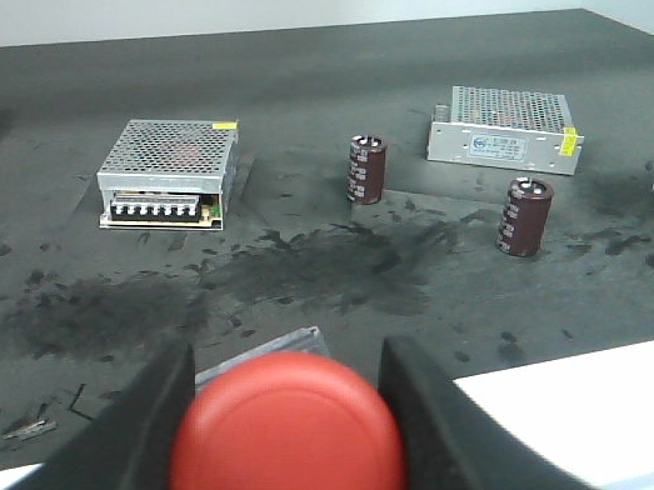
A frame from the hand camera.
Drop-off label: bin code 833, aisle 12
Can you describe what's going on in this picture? A dark, scuffed work surface holds two silver metal boxes with perforated tops and two dark brown cylinders standing upright. In the foreground there is a blurry, rounded red object, with part of a grey metal piece visible behind it.
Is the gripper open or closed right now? It's partly open, with its dark fingers spread apart.
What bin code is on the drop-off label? The bin code is 833.
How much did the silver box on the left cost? Can't tell from the photo.
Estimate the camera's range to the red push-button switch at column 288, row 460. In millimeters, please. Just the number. 91
